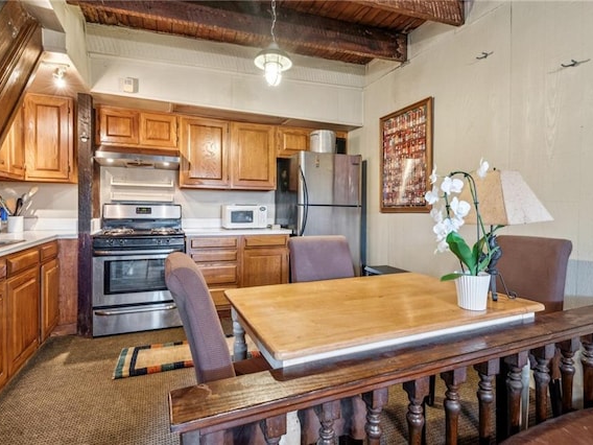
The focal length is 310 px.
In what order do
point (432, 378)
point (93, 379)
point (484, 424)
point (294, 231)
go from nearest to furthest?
point (484, 424)
point (432, 378)
point (93, 379)
point (294, 231)

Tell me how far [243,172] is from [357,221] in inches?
56.8

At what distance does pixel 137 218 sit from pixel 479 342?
336cm

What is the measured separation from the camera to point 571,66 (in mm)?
1903

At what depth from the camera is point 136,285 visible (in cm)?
295

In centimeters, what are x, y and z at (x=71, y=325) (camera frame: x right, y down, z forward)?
(-207, 95, 283)

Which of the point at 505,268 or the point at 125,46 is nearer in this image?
the point at 505,268

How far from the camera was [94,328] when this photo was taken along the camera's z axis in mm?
2806

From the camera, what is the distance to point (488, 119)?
7.88 ft

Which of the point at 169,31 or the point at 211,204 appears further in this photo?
the point at 211,204

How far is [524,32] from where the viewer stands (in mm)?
2148

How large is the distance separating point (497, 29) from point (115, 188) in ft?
12.4

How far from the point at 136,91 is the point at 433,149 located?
112 inches

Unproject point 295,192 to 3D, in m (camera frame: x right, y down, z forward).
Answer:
(-0.01, -0.34, 3.60)

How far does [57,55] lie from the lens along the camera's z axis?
2.23 metres

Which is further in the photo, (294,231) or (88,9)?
(294,231)

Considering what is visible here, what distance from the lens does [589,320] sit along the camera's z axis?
1220 mm

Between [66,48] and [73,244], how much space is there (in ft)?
5.31

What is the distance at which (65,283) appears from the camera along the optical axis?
2.79 meters

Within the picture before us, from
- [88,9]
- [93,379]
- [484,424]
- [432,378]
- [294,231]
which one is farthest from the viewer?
[294,231]

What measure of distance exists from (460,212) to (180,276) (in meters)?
1.00

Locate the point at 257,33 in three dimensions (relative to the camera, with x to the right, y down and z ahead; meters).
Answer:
(-0.35, -1.66, 2.75)

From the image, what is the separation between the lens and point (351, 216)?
12.0 ft
